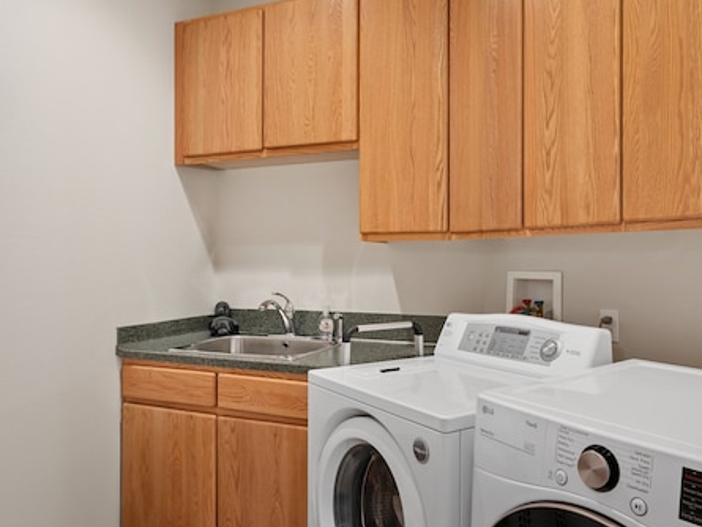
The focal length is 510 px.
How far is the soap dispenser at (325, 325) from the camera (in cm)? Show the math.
Endpoints: (326, 306), (323, 339)
Physical span: about 16.0 cm
Apparent span = sqrt((326 - 323)^2 + (339 - 306)^2) = 33 px
Depth = focal length * physical span / apparent span = 510 * 16.0 / 33 = 247.3 cm
